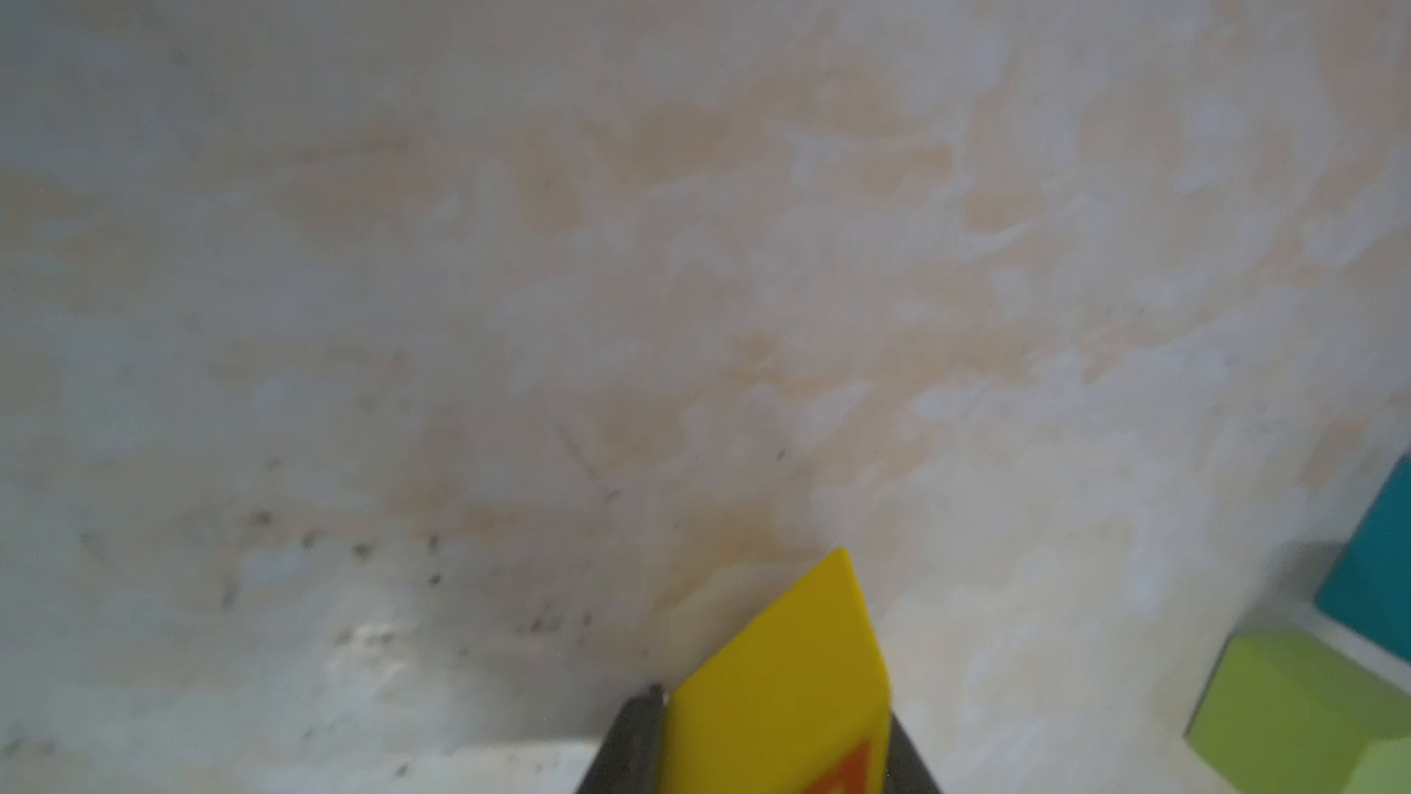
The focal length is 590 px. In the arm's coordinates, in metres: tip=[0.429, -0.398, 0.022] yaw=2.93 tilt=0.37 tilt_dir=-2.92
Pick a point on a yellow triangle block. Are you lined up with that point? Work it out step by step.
Yellow triangle block: pixel (774, 744)
Spot straight below the gripper: (737, 709)
Offset right in the picture ≈ -0.004 m
Offset up in the picture ≈ 0.017 m, after correcting for the viewing angle (in raw pixels, the point is below the landing spot)
Picture right, in the arm's axes = (cos(yaw), sin(yaw)) = (cos(2.93), sin(2.93)) = (-0.978, 0.210)
Picture up, in the arm's axes = (-sin(yaw), cos(yaw)) = (-0.210, -0.978)
Move = offset right * picture right + offset up * picture up = -0.004 * (-0.978, 0.210) + 0.017 * (-0.210, -0.978) = (0.000, -0.017) m
Goal = tip + move = (0.429, -0.398) + (0.000, -0.017) = (0.429, -0.415) m
Length of the move = sqrt(0.000^2 + (-0.017)^2) = 0.017 m
Lined up (within 0.02 m)? 0.017 < 0.02, so yes
